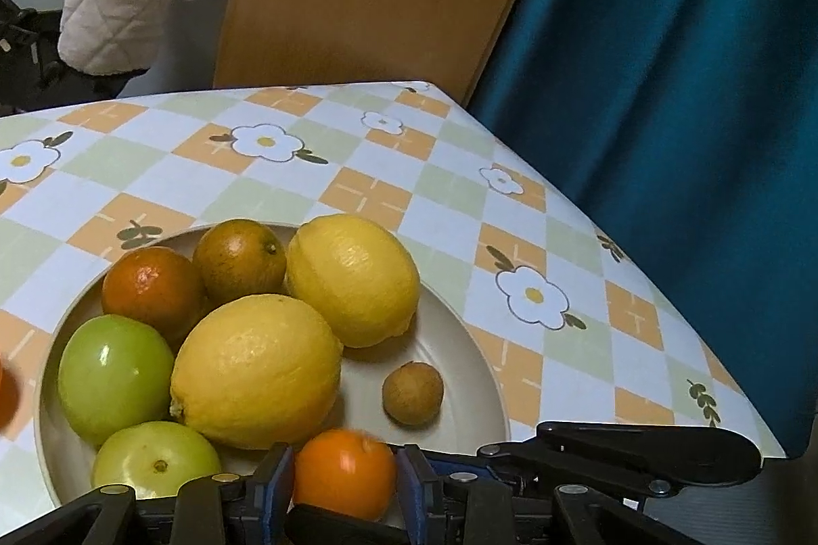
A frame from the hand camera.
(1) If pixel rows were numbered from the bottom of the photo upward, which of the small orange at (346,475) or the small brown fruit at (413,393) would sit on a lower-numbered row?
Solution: The small orange.
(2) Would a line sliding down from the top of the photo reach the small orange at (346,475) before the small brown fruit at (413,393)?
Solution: No.
